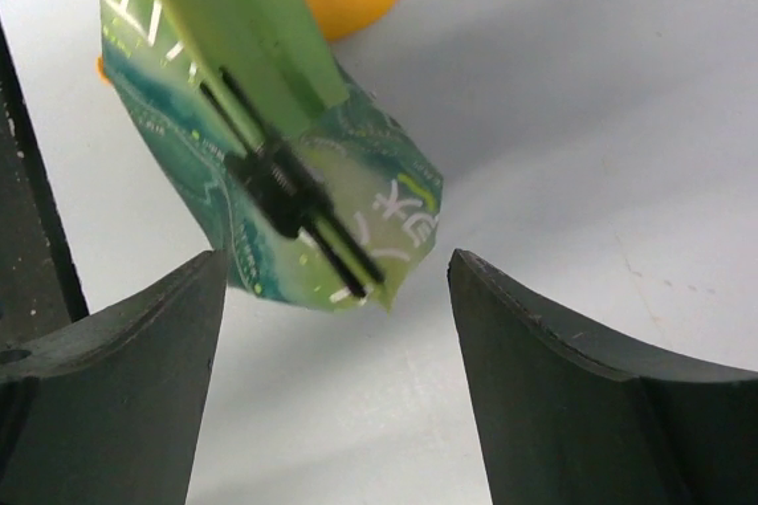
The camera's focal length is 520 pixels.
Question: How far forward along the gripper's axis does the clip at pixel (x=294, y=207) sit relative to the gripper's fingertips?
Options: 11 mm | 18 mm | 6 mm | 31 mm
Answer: 31 mm

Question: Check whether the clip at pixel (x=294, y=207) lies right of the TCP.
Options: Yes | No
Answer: No

